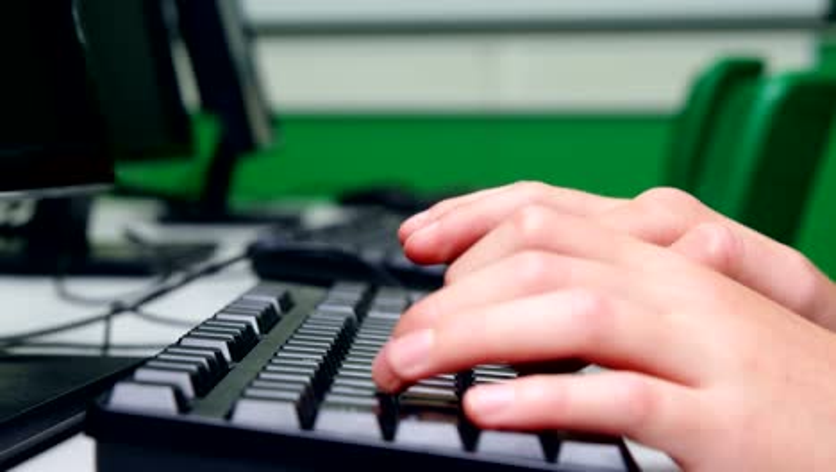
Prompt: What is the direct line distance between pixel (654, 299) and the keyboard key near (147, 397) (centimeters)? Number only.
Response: 12.6

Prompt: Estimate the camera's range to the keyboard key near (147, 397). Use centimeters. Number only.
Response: 34.3

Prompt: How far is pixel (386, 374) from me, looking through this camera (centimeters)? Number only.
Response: 34.9

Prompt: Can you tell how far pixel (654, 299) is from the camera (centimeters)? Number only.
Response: 35.6

